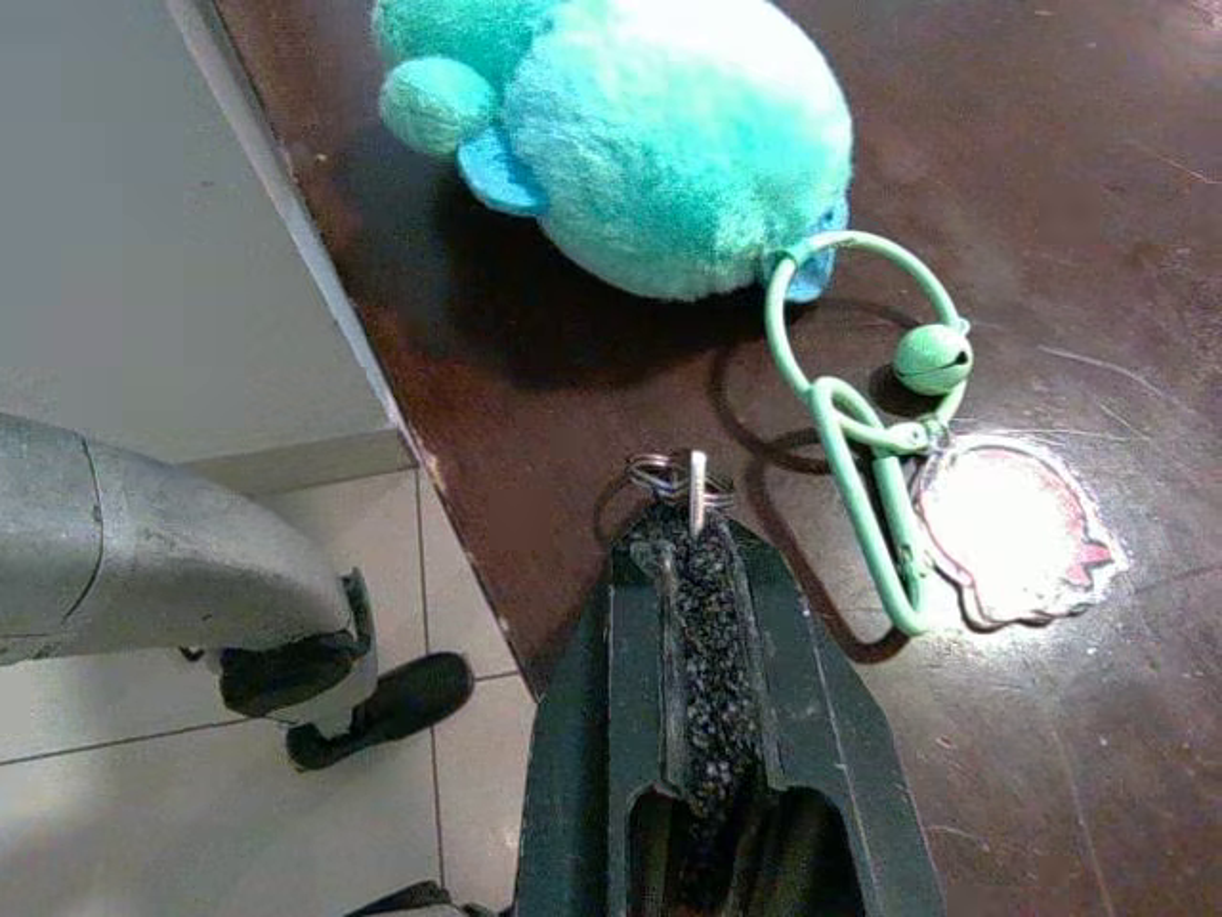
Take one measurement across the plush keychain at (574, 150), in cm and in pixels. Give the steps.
True size ≈ 8.0 cm
Endpoints: (415, 150), (852, 150)
Size in pixels = 852 - 415 = 437 px
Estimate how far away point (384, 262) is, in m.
0.17
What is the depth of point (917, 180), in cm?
17.9
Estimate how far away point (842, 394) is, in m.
0.13
